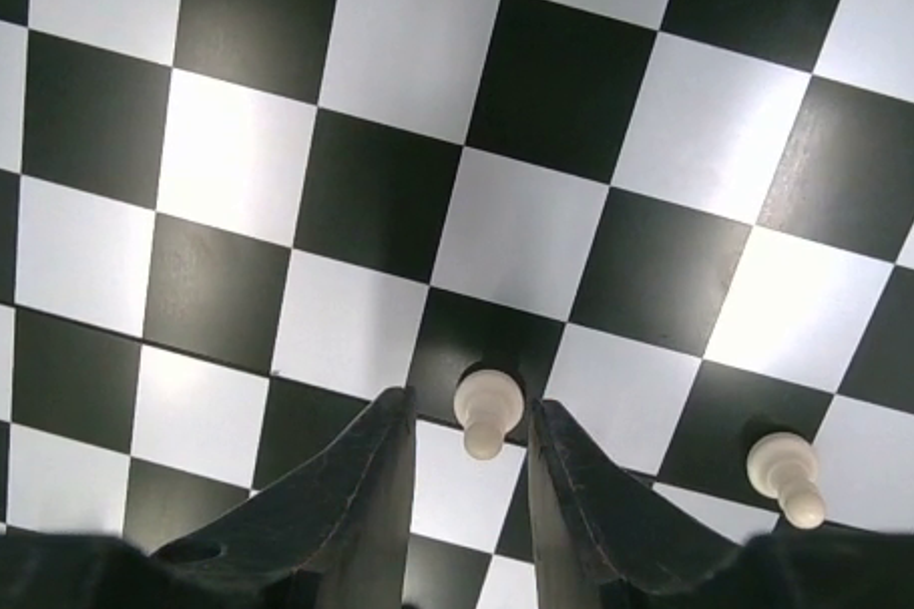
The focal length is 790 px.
Someone wants to drag the small cream plastic pawn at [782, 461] to the chessboard at [260, 155]. Do they drag it right or left in the picture? Answer: left
For reaching the small cream plastic pawn, does the chessboard at [260, 155] go up or down in the picture? Answer: down
